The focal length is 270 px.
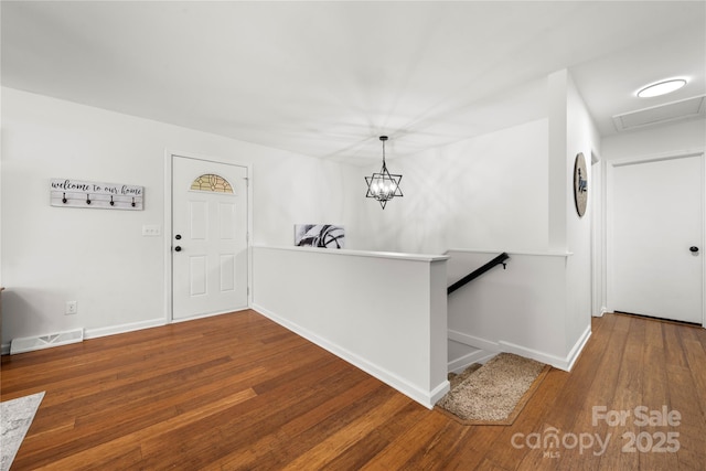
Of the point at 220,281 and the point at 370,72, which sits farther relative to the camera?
the point at 220,281

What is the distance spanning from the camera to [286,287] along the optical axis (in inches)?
128

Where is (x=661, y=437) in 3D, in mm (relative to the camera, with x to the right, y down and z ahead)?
(1696, 1110, 1474)

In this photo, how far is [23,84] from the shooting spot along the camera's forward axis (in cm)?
246

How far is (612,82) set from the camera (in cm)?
245

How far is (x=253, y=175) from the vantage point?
4012mm

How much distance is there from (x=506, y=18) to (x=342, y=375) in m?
2.73

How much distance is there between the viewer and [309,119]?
128 inches

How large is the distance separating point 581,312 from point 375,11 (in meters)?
3.25

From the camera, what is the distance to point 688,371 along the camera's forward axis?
2150 mm

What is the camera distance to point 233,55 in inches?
81.7

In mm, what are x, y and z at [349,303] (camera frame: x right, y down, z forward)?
(-34, 602, 2357)

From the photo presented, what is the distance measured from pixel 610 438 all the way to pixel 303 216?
13.7ft

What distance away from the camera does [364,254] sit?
2189mm

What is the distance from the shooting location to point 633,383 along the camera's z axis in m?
1.99

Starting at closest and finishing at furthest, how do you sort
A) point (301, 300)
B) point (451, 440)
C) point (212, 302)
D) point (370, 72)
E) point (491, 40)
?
1. point (451, 440)
2. point (491, 40)
3. point (370, 72)
4. point (301, 300)
5. point (212, 302)

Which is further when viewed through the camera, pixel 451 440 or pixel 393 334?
pixel 393 334

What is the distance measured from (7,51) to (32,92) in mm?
746

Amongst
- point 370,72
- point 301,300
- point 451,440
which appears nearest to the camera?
point 451,440

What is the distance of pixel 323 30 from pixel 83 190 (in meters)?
2.97

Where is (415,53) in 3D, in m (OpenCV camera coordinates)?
(0.48, -1.39, 2.05)

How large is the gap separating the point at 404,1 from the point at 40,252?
3.86 meters
